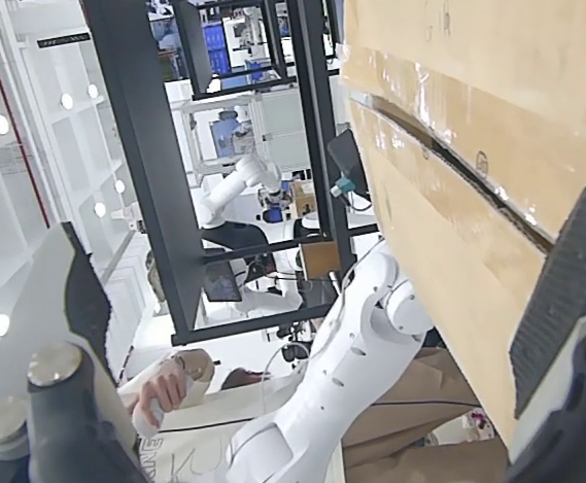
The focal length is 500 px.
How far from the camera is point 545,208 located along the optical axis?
0.412ft

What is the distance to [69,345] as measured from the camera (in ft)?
0.288

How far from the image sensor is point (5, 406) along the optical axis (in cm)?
8.7

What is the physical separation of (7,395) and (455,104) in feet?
0.498

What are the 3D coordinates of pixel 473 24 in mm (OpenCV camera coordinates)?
(56, -66, 147)

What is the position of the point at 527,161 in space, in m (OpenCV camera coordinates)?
(0.064, -0.020, 0.130)

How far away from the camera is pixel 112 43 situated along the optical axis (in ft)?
2.444

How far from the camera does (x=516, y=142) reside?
0.438ft

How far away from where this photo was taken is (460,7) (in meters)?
0.153

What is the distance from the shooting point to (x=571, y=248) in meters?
0.090

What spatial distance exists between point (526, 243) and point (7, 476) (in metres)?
0.126

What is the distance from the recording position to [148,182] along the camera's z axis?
0.822m

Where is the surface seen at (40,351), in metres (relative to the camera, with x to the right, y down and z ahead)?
(-0.041, 0.018, 0.088)

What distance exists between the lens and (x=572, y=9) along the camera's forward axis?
0.322 feet
